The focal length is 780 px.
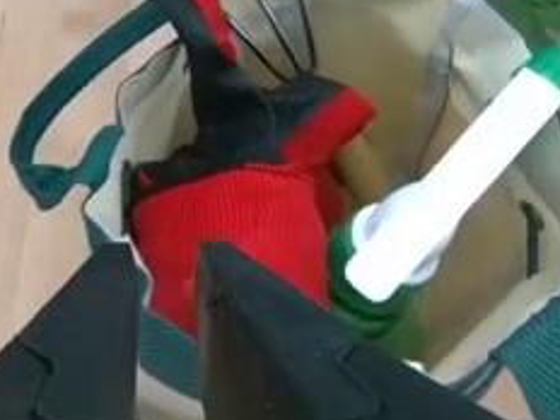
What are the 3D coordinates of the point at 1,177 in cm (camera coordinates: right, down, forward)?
(-14.7, -1.6, 39.9)

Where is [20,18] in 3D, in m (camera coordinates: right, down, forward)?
(-0.162, -0.120, 0.466)

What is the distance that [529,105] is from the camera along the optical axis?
0.225m

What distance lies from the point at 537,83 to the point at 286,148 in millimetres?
67

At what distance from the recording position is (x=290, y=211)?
0.222 metres

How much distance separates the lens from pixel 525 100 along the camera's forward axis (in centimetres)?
22.5

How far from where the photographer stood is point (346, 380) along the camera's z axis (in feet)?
0.235

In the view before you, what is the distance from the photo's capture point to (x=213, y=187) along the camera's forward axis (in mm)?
218

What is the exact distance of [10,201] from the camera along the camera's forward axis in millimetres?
392

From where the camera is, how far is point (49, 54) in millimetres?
450

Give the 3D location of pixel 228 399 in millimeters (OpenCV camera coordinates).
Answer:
(-6, 22, 93)

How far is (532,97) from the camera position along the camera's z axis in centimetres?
22.5

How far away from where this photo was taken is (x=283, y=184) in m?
0.224
